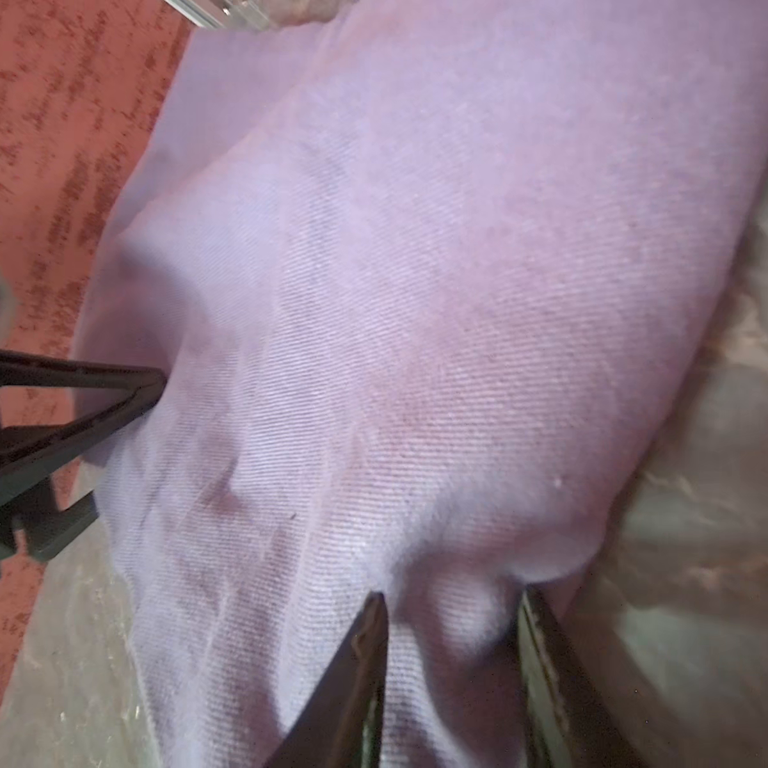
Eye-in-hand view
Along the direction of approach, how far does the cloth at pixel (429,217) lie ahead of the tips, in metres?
Approximately 0.056 m.
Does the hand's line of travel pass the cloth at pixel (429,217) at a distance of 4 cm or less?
No.
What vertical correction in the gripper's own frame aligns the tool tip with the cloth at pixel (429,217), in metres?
Up: 0.072 m.
